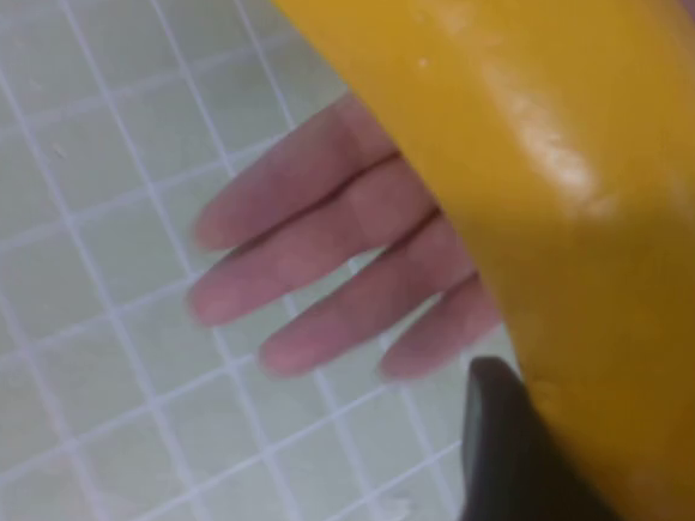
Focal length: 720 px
3D distance between the surface at (222,70) and the surface at (568,430) - 12.2 in.
the surface at (218,509) vs the surface at (568,430) farther - The surface at (218,509).
depth of the surface at (95,249) - 13.1 in.
the surface at (11,46) range from camera - 13.1 in.
depth of the surface at (91,126) - 13.3 in.
camera depth of the surface at (222,70) - 14.3 in.
the surface at (126,405) camera distance - 13.1 in.
3D distance between the surface at (95,249) and the surface at (126,405) - 2.9 in.
